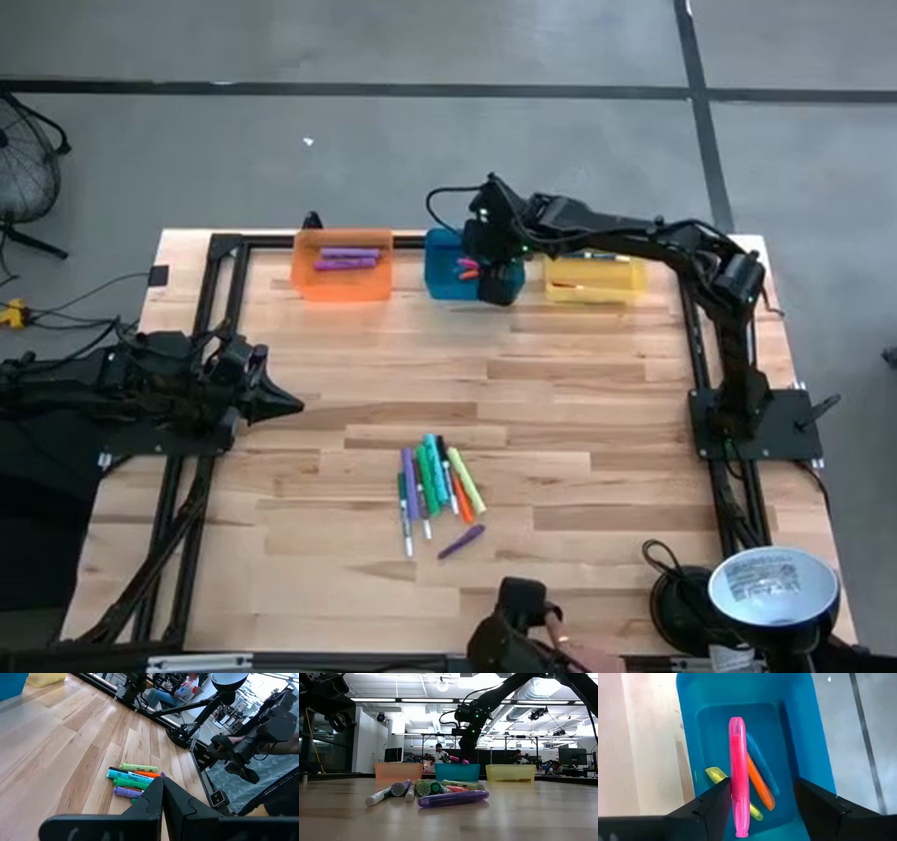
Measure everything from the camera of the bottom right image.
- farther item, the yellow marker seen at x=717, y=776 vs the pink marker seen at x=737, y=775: The yellow marker.
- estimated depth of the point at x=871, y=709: 10.5 inches.
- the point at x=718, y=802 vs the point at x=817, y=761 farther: The point at x=817, y=761.
